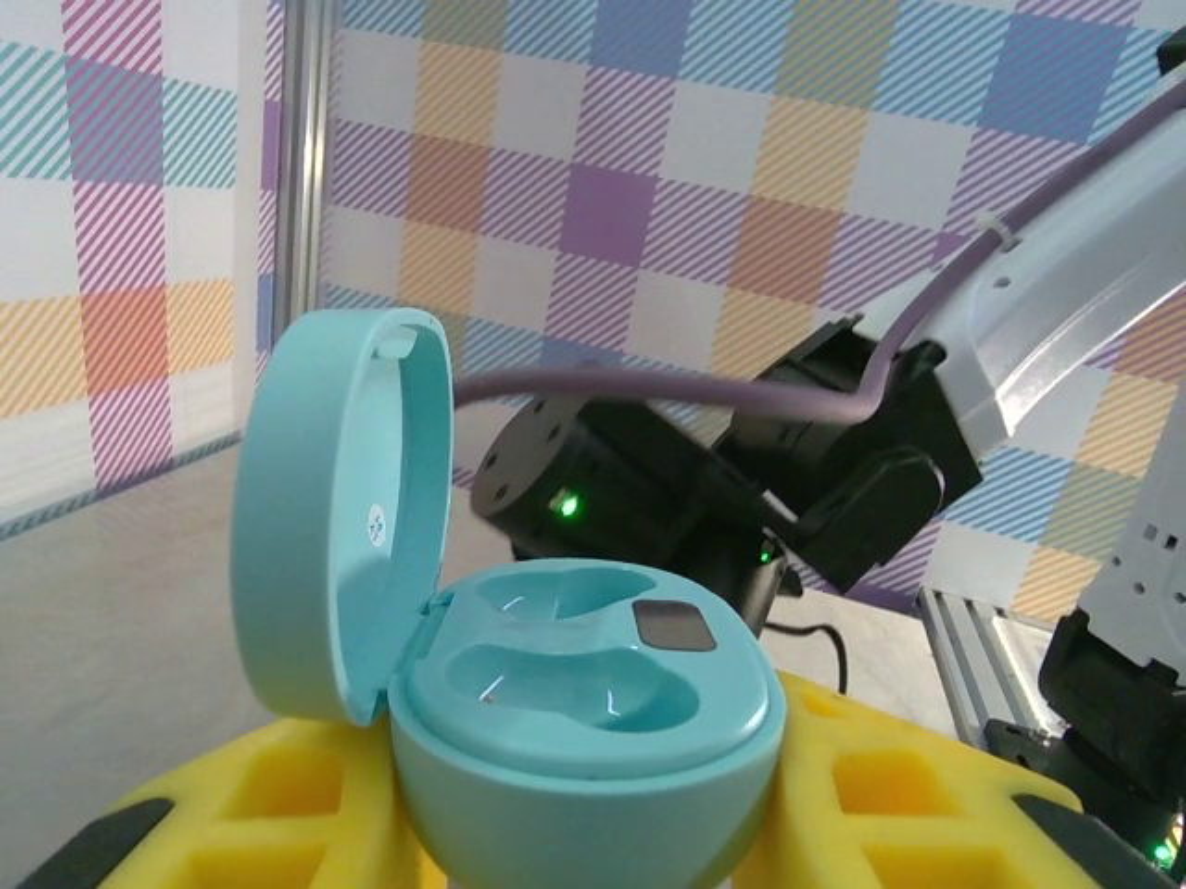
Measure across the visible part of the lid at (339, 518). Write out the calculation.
Real size ≈ 3.4 cm
Edge pixels: (317, 717), (363, 312)
Apparent size = sqrt((363 - 317)^2 + (717 - 312)^2) = 408 px
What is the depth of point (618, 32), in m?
0.68
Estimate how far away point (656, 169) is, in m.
0.70
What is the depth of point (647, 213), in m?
0.72
